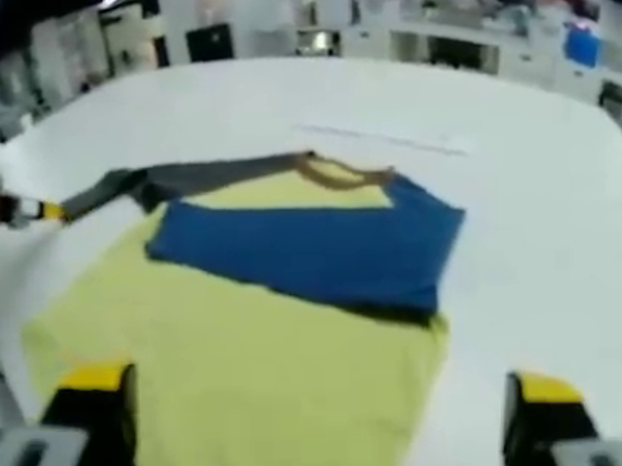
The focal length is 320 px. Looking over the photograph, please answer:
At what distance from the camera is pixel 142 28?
13.826ft

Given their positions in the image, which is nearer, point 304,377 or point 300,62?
point 304,377

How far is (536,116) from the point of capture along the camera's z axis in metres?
0.55

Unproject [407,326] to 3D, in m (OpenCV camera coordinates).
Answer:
(0.074, 0.073, 0.234)

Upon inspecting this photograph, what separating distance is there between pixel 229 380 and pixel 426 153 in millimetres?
394

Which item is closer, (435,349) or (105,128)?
(435,349)

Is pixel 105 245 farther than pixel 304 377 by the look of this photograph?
Yes

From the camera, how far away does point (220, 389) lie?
207 mm

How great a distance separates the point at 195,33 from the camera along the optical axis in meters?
2.28

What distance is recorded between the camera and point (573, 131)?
488 millimetres

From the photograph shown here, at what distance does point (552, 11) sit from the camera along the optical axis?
140.0 cm

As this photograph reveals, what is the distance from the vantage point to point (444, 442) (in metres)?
0.16

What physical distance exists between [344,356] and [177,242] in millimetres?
214

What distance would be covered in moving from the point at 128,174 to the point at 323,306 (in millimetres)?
399

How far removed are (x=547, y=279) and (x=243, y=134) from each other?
50.9 centimetres

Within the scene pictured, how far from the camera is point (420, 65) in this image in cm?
89.0

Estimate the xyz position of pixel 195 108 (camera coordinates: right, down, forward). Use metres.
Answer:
(-0.284, -0.304, 0.717)

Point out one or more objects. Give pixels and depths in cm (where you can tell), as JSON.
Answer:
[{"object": "white table", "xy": [549, 223], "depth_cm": 30.0}, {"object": "thin pale strip", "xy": [387, 139], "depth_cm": 48.2}, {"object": "blue chest band", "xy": [311, 239]}, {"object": "yellow shirt", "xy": [257, 391], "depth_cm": 20.5}]
